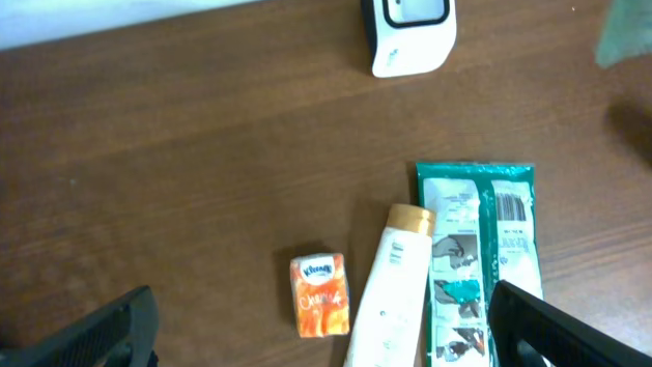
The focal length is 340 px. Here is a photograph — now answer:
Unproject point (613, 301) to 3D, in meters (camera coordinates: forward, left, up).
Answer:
(0.384, -0.331, -0.136)

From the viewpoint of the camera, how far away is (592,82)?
43.9cm

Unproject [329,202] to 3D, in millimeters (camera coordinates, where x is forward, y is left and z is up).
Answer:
(378, -3, -21)

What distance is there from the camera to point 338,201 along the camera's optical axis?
14.91 inches

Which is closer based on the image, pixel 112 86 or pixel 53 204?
pixel 53 204

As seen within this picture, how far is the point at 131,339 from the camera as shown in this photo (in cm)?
8.3

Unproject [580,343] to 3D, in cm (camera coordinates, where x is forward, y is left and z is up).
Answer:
(6.5, -5.0, -3.1)

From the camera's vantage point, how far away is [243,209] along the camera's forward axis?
368 mm

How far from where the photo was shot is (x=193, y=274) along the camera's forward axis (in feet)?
1.15

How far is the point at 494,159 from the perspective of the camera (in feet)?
1.33

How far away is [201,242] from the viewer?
35.7 centimetres

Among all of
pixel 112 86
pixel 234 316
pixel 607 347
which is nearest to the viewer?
pixel 607 347

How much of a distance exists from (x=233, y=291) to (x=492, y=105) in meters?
0.38

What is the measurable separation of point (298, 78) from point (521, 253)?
323 millimetres

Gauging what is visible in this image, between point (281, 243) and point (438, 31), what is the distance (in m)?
0.28

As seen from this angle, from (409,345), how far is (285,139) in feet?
0.83

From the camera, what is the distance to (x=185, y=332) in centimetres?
33.9

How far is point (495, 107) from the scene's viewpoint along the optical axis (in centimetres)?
41.9

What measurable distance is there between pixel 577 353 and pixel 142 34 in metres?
0.47

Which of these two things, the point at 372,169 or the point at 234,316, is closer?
the point at 234,316

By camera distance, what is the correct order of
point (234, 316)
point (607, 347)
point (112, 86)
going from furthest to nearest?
point (112, 86)
point (234, 316)
point (607, 347)

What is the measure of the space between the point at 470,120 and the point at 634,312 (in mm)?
289
